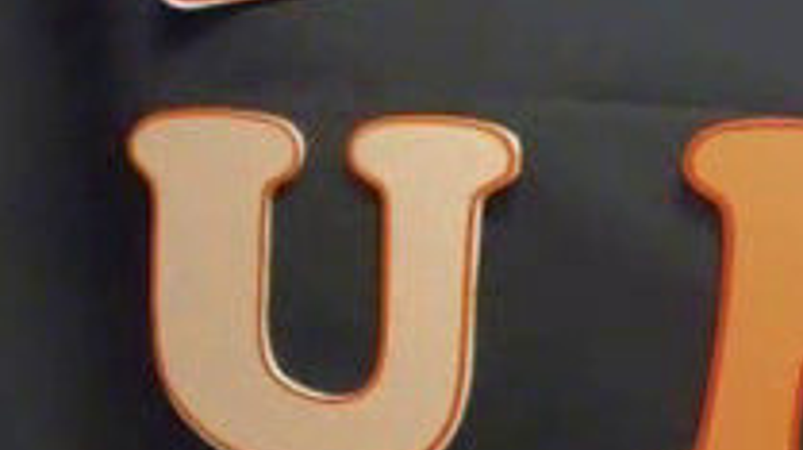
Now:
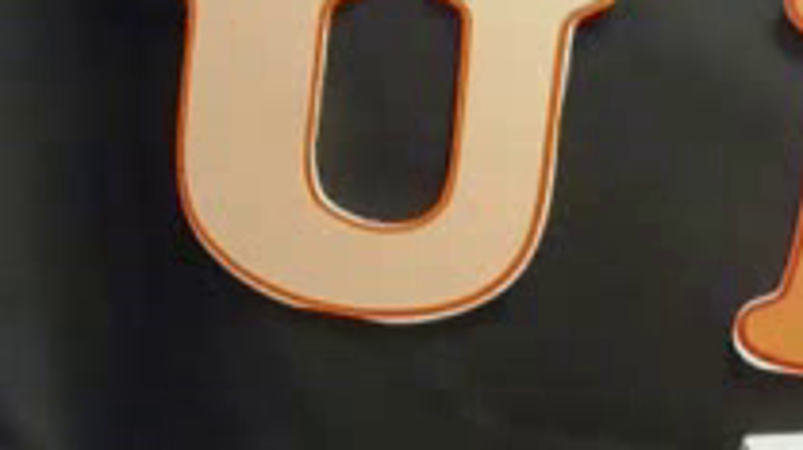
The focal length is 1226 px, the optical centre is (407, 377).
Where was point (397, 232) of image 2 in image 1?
[339, 404]
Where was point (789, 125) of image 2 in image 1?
[696, 288]
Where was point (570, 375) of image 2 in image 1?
out of view
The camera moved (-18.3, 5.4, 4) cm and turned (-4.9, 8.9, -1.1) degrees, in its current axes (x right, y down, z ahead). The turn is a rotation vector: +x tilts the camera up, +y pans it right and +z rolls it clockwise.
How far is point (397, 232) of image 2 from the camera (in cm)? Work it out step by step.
Same point in image 1: (339, 404)
Lens distortion: too large to triangulate
Depth: about 86.1 cm
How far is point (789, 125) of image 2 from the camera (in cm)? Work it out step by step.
Same point in image 1: (696, 288)
Lens distortion: too large to triangulate
Depth: about 77.2 cm
